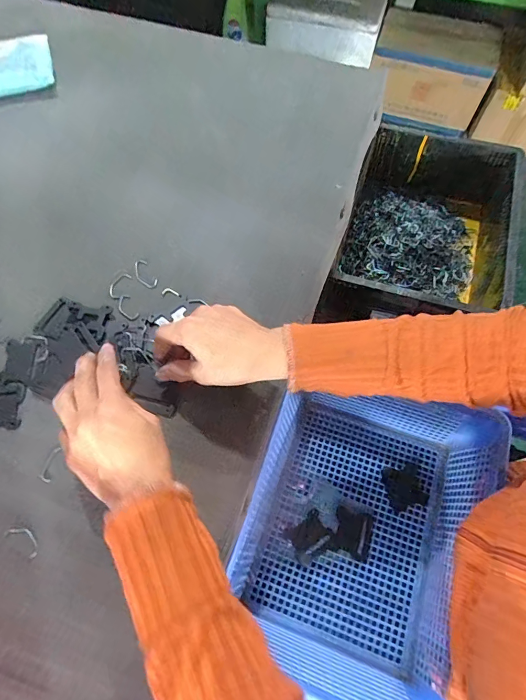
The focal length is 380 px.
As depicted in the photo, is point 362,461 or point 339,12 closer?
point 362,461

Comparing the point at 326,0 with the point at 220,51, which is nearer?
the point at 220,51

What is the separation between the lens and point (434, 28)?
1471 millimetres

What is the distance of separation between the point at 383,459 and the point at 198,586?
0.306 m

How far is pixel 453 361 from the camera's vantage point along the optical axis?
0.307 meters

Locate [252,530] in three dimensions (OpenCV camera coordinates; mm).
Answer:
(-12, 208, 437)

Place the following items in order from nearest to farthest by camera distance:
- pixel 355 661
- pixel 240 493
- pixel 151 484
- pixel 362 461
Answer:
pixel 151 484, pixel 240 493, pixel 355 661, pixel 362 461

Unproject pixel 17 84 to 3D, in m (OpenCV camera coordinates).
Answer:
(-0.356, -0.385, 0.551)

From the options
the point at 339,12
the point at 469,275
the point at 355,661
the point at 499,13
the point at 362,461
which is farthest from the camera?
the point at 499,13

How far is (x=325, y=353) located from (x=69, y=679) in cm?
31.4

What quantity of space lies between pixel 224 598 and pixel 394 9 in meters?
1.896

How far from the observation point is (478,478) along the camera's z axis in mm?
403

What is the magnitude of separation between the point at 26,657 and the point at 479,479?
433mm

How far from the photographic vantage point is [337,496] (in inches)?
18.30

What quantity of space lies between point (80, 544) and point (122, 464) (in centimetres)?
10.9

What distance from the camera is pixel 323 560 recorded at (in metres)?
0.434

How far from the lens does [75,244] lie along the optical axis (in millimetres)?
462

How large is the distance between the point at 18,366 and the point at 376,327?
0.357m

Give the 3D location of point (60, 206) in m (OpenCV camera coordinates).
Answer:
(-0.260, -0.184, 0.488)

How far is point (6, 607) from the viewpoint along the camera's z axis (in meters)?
0.302

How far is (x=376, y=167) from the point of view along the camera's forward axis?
0.720 m

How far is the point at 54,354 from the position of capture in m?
0.396

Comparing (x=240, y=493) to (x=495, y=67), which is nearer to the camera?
(x=240, y=493)
